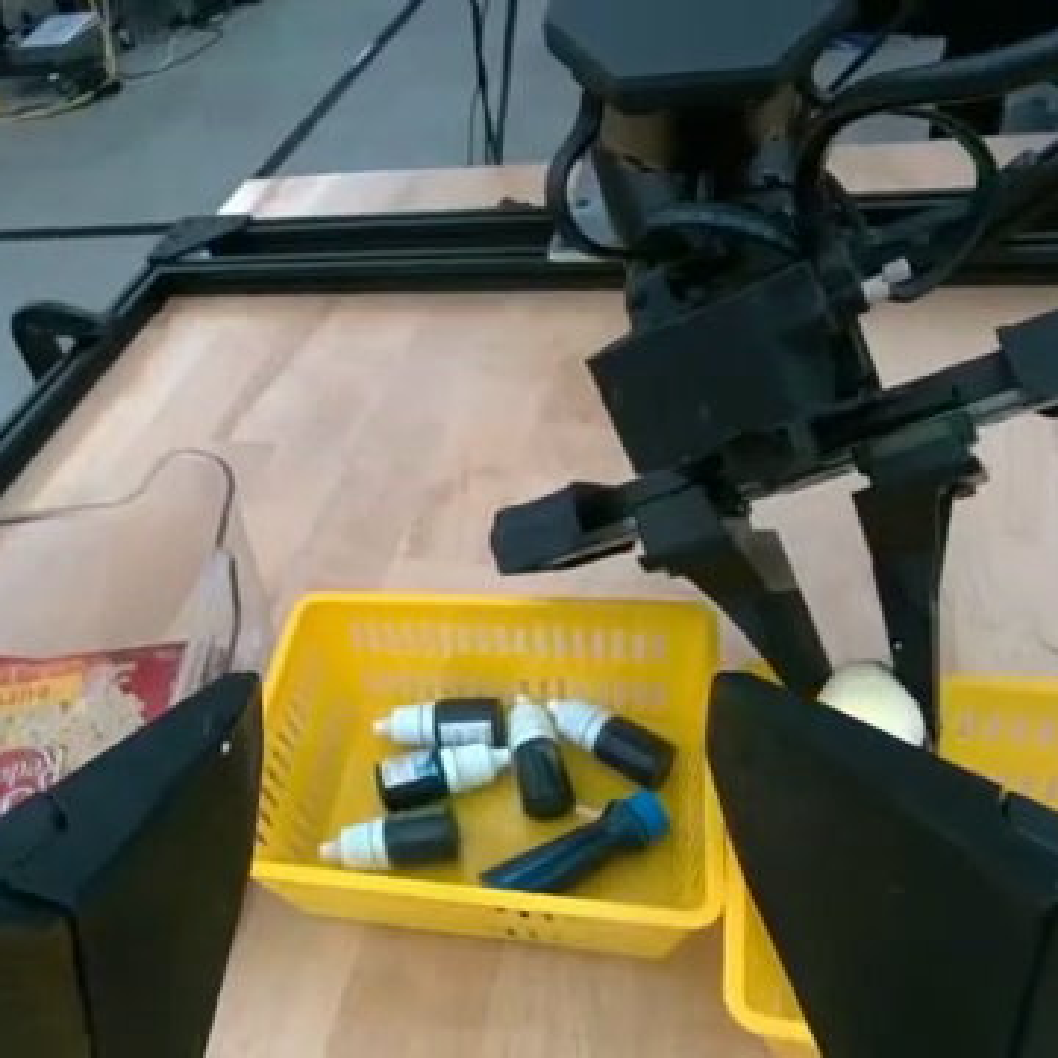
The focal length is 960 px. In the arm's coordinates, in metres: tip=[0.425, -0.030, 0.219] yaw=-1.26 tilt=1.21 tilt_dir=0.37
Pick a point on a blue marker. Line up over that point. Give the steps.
Blue marker: at (580, 847)
Going straight down, the gripper lands: below the image
Error right in the image: about 0.017 m
Error up in the image: about 0.099 m
Image right, in the arm's axes = (cos(yaw), sin(yaw)) = (cos(-1.26), sin(-1.26)) = (0.306, -0.952)
Image up, in the arm's axes = (-sin(yaw), cos(yaw)) = (0.952, 0.306)
Move = error right * image right + error up * image up = 0.017 * (0.306, -0.952) + 0.099 * (0.952, 0.306) = (0.099, 0.014) m
Goal = tip + move = (0.425, -0.030) + (0.099, 0.014) = (0.524, -0.016) m
Distance to move = sqrt(0.099^2 + 0.014^2) = 0.100 m
Lined up to begin with (within 0.02 m)? 0.100 >= 0.02, so no
